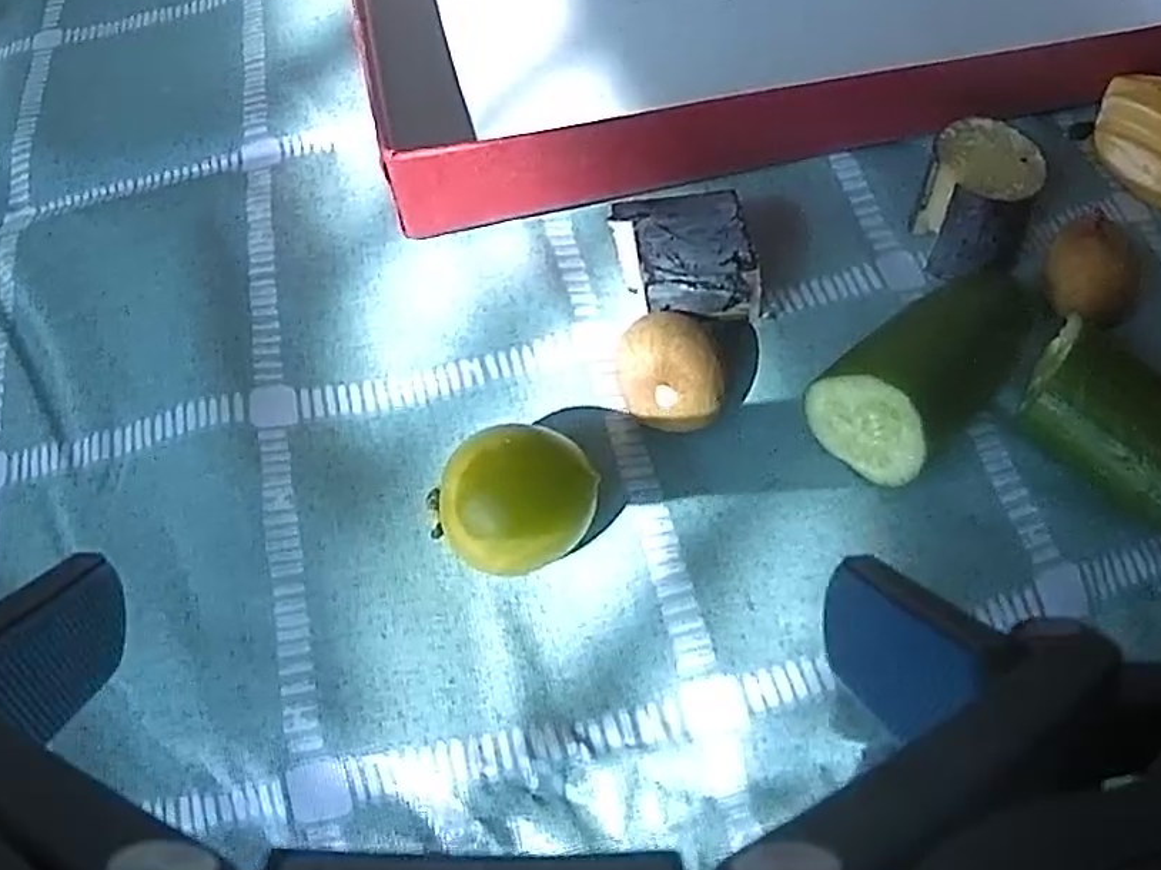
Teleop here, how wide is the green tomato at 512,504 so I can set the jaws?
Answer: 35 mm
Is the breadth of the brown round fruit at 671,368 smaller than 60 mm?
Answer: yes
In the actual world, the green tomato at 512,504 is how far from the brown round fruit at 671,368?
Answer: 52 mm
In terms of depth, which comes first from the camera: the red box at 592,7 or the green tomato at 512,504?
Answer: the green tomato
